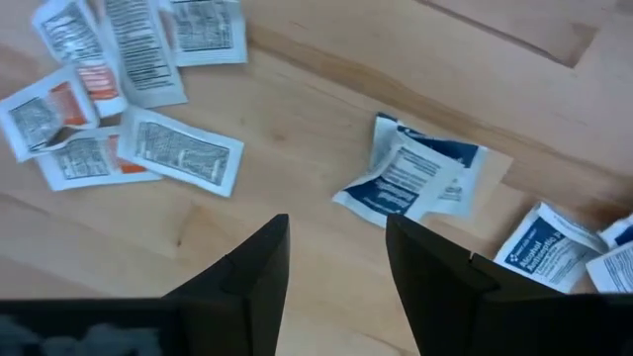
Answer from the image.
**After swapping the positions of the blue-printed packet at pixel (550, 247) and the white packet at pixel (188, 153) in an editor, which side of the blue-printed packet at pixel (550, 247) is the white packet at pixel (188, 153) on, right or left?**
right

**If an object at the centre and the white packet at pixel (188, 153) were listed from left to right, would the white packet at pixel (188, 153) be listed after or before the centre object?**
before

